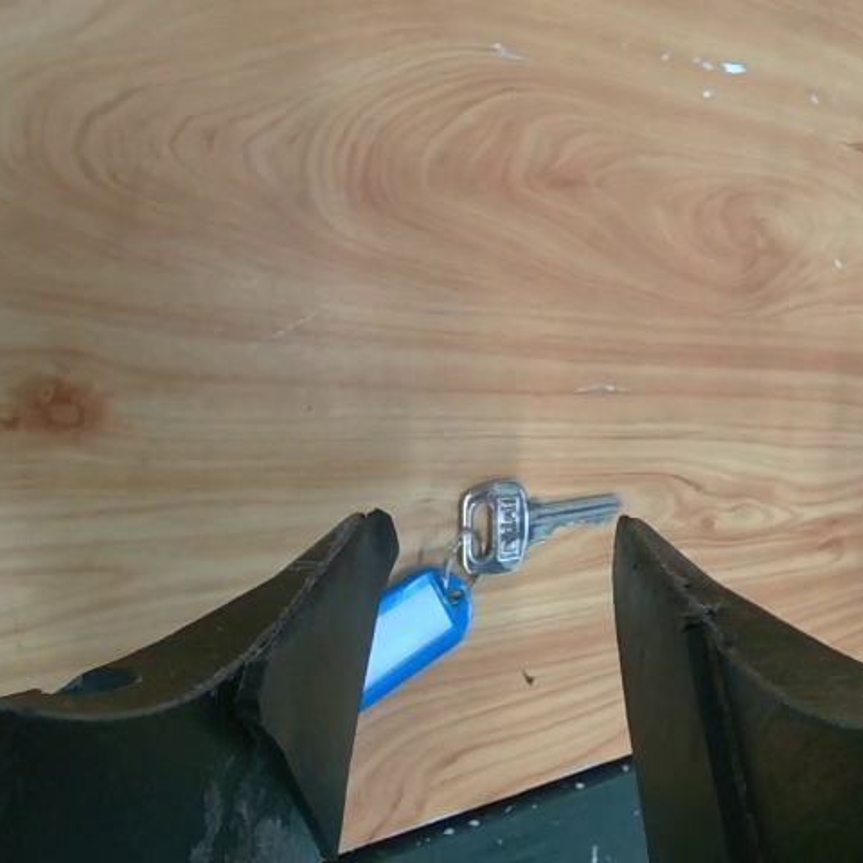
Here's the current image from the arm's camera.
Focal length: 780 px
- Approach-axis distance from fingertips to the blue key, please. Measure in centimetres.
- 0.7 cm
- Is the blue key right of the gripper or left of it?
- Left
